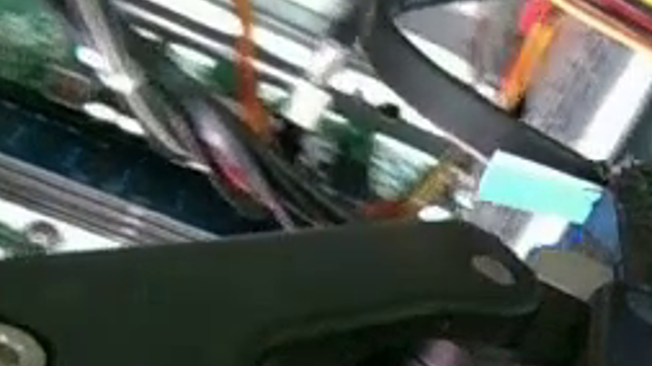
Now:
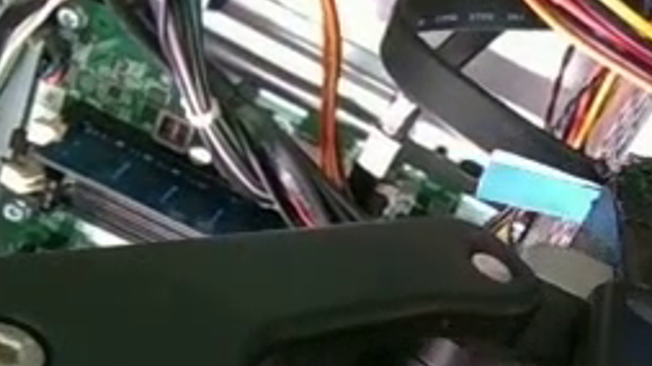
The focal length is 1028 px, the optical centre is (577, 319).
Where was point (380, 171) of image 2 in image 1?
[308, 123]
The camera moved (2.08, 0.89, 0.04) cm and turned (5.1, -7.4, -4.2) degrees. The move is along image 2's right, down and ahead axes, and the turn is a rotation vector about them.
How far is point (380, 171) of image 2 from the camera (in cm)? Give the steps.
Match in image 1: (308, 123)
Lens distortion: small
Without the rotation = (308, 123) rotated by (-5.1, 7.4, 4.2) degrees = (460, 206)
Parallax in x = 460 - 380 = 80 px
Pixels from centre = 460 - 577 = -117 px
Depth = (focal length * move right - pixels from centre * move ahead) / parallax = (1028 * 2.08 - (-117) * 0.04) / 80 = (2138.24 - (-4.68)) / 80 = 2142.92 / 80 = 26.8 cm
